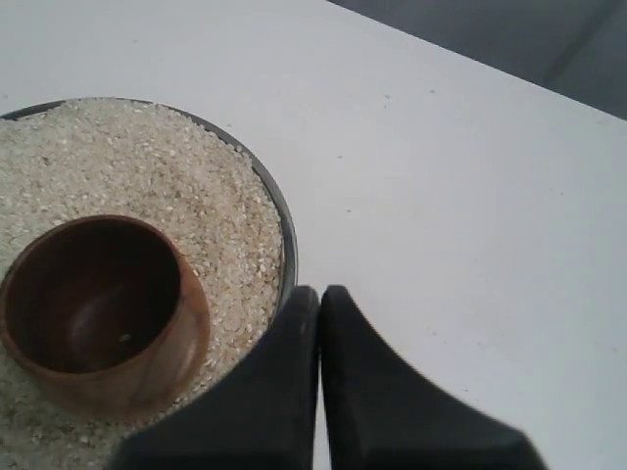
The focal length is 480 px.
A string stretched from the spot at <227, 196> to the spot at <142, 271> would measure 3.0 inches.
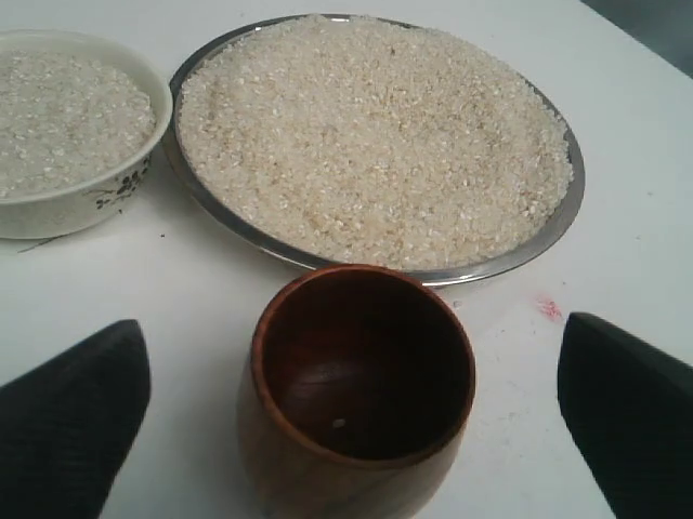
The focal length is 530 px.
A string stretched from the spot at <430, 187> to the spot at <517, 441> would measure 5.0 inches.
